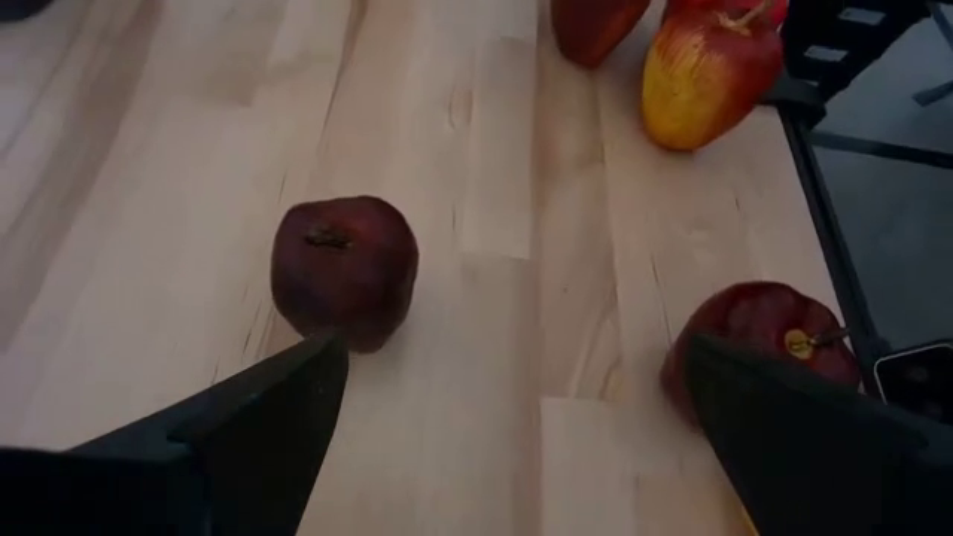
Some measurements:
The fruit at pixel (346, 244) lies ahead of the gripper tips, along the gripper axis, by 8.5 centimeters.
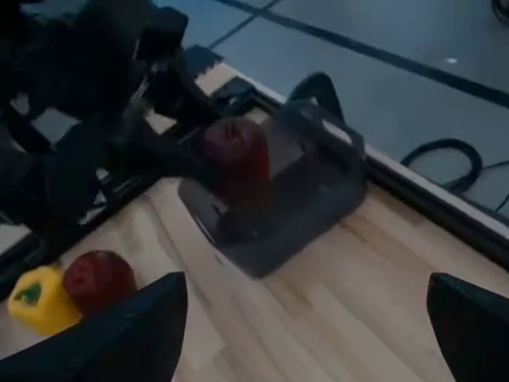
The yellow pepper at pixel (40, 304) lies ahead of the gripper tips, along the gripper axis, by 29.3 centimeters.
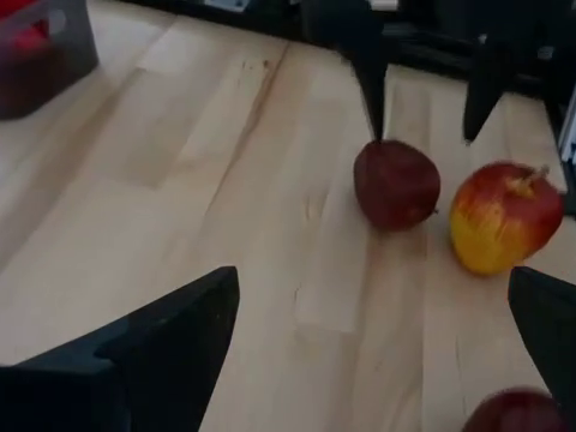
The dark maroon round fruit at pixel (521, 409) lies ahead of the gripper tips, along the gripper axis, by 5.1 centimeters.
